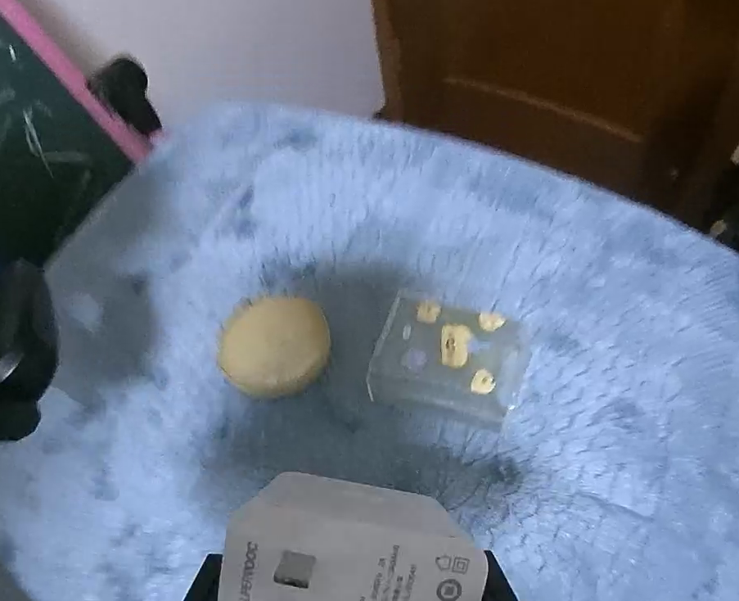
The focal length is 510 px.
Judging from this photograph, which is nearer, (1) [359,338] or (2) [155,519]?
(2) [155,519]

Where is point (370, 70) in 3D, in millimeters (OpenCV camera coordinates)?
(7, -630, 1272)

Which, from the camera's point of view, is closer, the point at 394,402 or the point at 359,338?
the point at 394,402

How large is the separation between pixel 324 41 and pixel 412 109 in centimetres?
38.5

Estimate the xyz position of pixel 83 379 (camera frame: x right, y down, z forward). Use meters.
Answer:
(-0.157, 0.036, 0.244)

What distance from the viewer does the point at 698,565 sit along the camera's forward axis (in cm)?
15.2

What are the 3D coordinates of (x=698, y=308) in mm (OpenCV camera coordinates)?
(171, -7, 225)

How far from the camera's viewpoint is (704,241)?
0.25 metres

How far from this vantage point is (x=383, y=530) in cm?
8.8

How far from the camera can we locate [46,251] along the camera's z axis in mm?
426

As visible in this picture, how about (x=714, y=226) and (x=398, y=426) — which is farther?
(x=714, y=226)

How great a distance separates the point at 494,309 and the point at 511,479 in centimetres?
8.3

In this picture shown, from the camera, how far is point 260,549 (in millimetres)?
87

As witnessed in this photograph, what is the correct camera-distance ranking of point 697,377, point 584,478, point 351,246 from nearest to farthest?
1. point 584,478
2. point 697,377
3. point 351,246

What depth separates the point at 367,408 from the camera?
213 millimetres

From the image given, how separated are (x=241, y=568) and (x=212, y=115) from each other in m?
0.38

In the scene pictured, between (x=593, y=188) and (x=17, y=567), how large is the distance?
0.38m

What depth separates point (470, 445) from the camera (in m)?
0.20

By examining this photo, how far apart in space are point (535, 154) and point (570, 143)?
0.11 metres

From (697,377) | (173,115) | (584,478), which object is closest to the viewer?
(584,478)

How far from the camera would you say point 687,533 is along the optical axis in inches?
6.35

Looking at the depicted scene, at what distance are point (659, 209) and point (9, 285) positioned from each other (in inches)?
52.22

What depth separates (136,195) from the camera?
33.4cm
